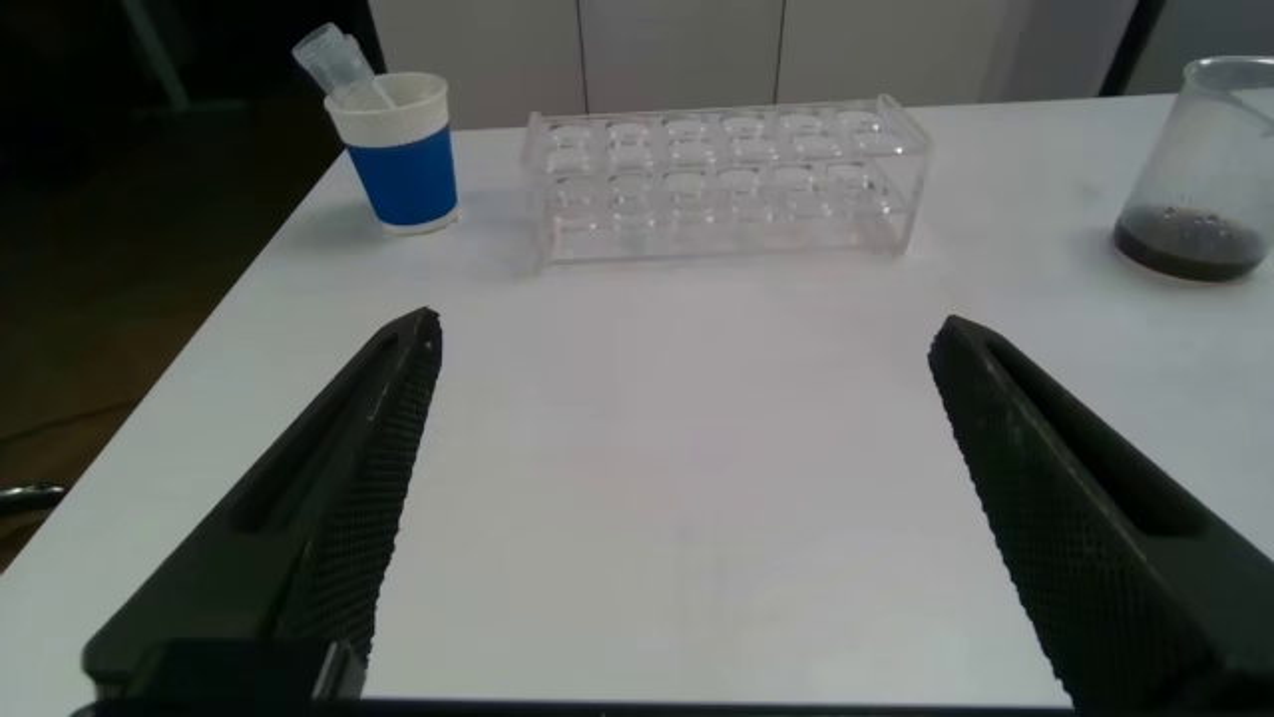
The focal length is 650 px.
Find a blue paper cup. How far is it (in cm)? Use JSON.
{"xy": [395, 138], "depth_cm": 40.7}
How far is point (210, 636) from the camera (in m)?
0.061
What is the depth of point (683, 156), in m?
0.383
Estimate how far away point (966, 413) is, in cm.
10.8
